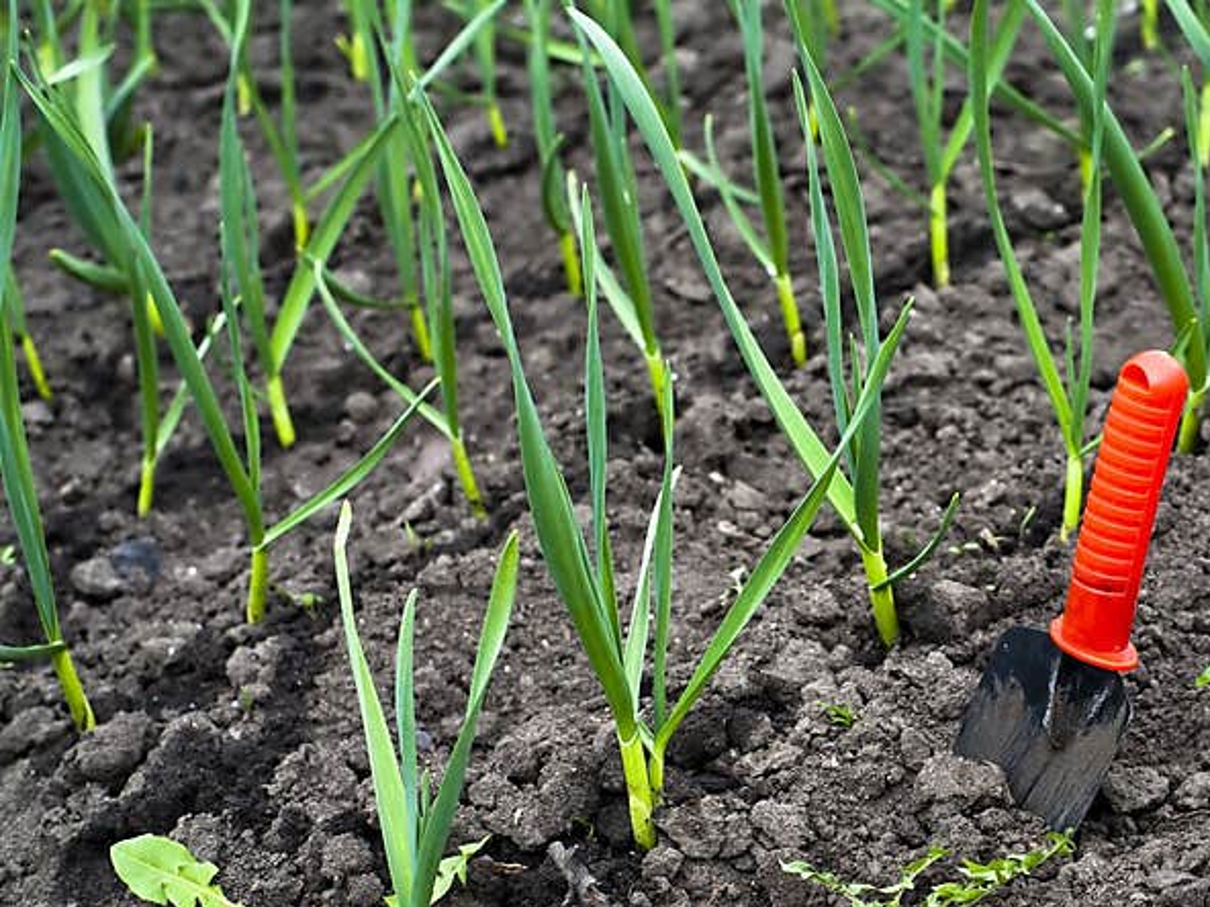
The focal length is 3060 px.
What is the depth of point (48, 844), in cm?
135.5
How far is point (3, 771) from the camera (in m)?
1.409
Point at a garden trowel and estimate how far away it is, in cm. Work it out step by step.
Pixel: (1088, 640)
Edge pixels: (1027, 807), (1166, 354)
Size in the image = sqrt((1166 - 1027)^2 + (807 - 354)^2) = 474 px
True size: about 19.5 cm
Depth = focal length * true size / size in the image = 3060 * 19.5 / 474 = 125.9 cm
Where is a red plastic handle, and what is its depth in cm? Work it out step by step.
Pixel: (1123, 513)
Edge pixels: (1090, 664), (1159, 350)
Size in the image = sqrt((1159 - 1090)^2 + (664 - 350)^2) = 321 px
True size: about 12.7 cm
Depth = focal length * true size / size in the image = 3060 * 12.7 / 321 = 121.1 cm
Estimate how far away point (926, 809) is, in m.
1.275
